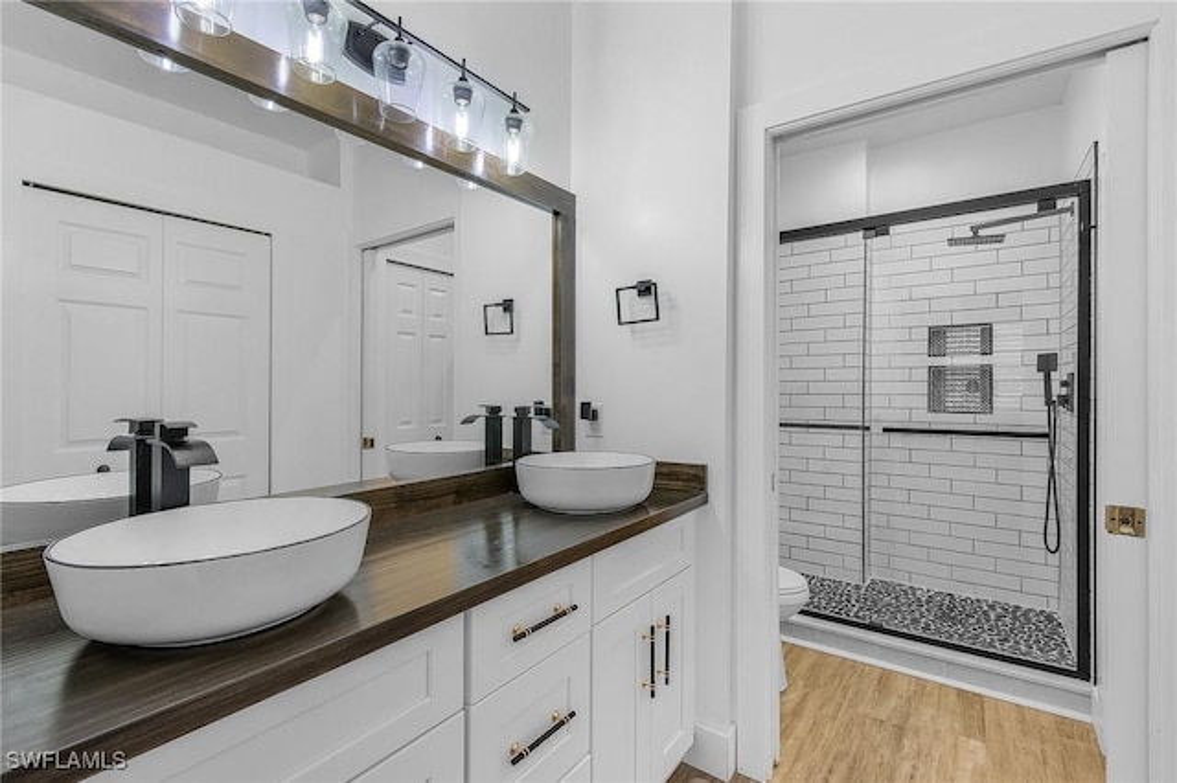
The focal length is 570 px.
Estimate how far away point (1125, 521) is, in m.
1.39
